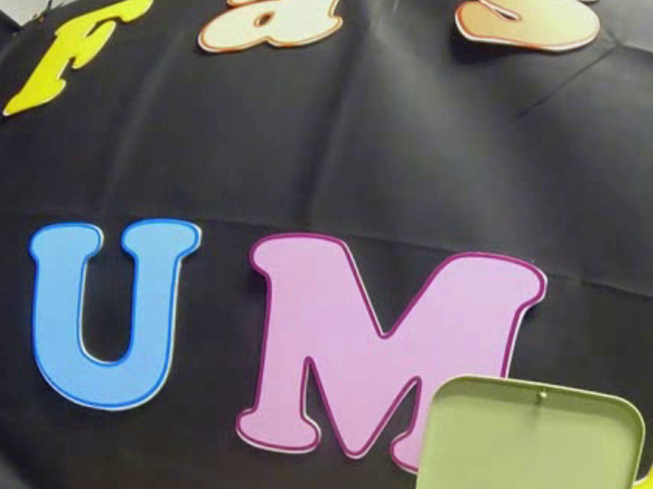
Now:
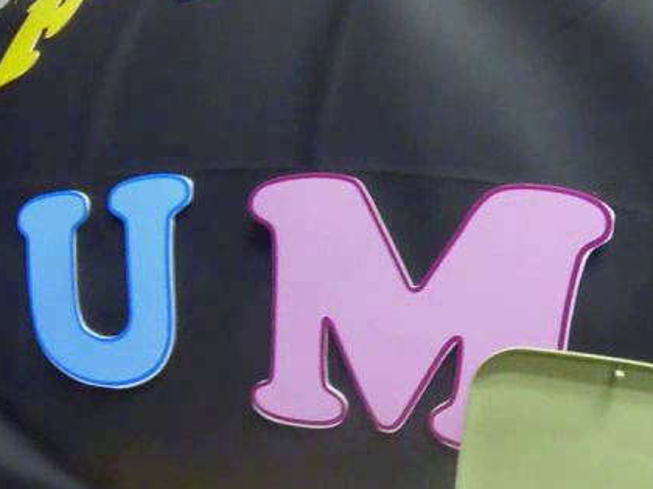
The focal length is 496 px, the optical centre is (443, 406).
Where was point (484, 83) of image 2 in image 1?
[451, 167]
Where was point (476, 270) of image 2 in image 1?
[435, 323]
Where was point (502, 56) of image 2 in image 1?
[468, 145]
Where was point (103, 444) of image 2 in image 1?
[82, 465]
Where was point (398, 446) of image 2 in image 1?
[363, 471]
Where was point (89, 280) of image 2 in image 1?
[94, 308]
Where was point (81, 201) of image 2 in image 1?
[95, 234]
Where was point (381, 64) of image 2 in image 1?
[370, 145]
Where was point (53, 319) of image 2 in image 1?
[54, 341]
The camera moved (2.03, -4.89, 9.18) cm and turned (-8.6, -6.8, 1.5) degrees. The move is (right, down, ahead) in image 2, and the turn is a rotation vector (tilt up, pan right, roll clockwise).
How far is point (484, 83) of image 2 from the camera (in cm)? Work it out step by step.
Same point in image 1: (451, 167)
Lens distortion: too large to triangulate
Depth by eye ≈ 35.9 cm
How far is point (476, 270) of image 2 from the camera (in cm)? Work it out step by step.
Same point in image 1: (435, 323)
Lens distortion: too large to triangulate
Depth by eye ≈ 42.9 cm
